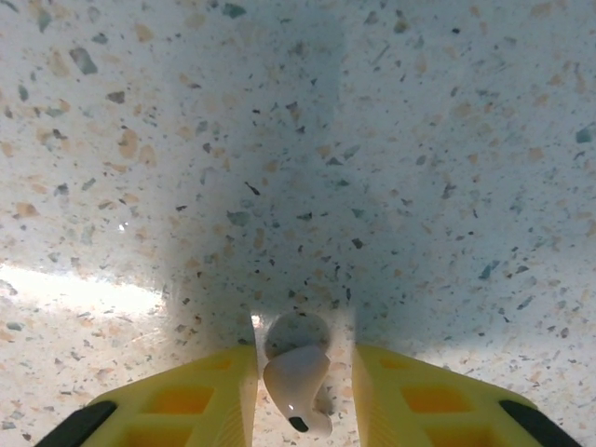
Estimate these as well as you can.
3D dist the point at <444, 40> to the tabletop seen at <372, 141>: 23 mm.
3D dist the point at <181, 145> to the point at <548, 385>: 122 mm.
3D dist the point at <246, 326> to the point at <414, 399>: 41 mm.
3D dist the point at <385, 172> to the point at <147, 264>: 56 mm.
